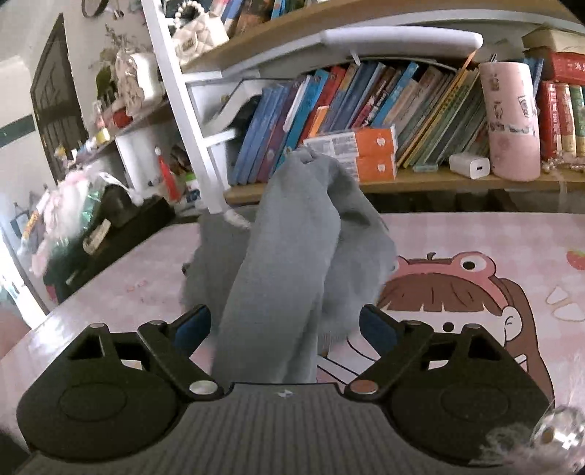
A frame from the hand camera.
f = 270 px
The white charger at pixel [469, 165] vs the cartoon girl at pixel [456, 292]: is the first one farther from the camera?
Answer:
yes
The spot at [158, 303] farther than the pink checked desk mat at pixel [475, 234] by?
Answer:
around 2.6 inches
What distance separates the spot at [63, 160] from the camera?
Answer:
around 59.4 inches
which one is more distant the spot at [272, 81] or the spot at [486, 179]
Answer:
the spot at [272, 81]
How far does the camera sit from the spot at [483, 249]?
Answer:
around 9.6 inches
